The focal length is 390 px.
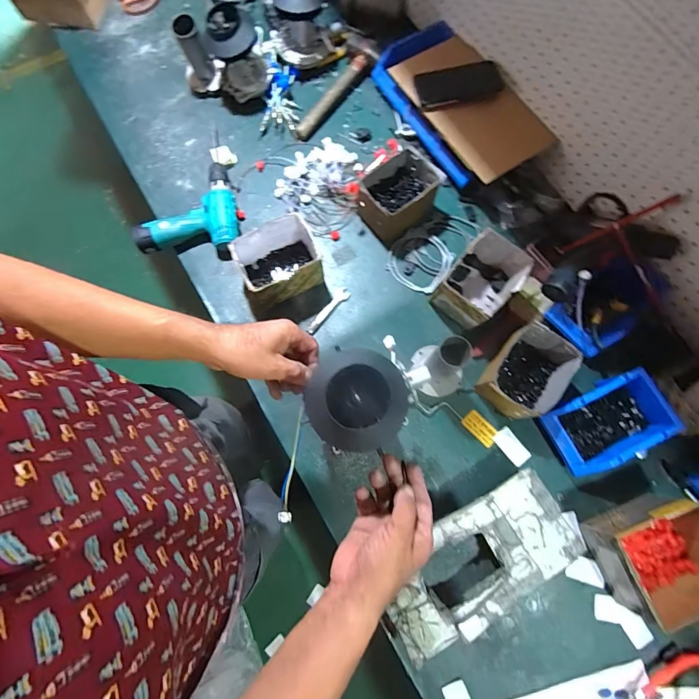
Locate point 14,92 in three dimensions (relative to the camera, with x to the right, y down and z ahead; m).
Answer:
(-1.404, -1.075, 1.620)

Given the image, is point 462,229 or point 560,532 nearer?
point 560,532

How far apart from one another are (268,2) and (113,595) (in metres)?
1.155

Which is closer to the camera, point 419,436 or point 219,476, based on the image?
point 219,476

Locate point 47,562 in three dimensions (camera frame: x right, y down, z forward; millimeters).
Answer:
(-149, 105, 191)

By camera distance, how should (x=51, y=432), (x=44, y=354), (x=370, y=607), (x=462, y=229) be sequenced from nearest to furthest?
(x=51, y=432) → (x=44, y=354) → (x=370, y=607) → (x=462, y=229)

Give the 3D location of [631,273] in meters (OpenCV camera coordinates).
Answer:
(0.494, -0.134, 0.678)

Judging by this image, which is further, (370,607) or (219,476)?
(219,476)

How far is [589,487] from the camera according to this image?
0.678 meters

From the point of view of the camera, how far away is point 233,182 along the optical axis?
0.845 m

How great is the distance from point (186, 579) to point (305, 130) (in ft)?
2.861

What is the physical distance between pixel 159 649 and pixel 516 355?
0.689 metres

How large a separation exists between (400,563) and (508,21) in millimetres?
923

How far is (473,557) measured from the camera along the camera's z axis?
653 millimetres

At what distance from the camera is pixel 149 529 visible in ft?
0.900

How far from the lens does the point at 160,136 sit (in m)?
0.851

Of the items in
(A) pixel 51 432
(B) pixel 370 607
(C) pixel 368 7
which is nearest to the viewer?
(A) pixel 51 432

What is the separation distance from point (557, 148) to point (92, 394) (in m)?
0.873

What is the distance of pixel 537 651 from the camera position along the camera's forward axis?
0.627 meters

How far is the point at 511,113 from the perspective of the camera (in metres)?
0.748

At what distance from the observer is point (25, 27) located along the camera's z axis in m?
1.693

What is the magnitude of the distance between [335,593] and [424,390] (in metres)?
0.396

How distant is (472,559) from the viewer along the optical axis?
2.139ft
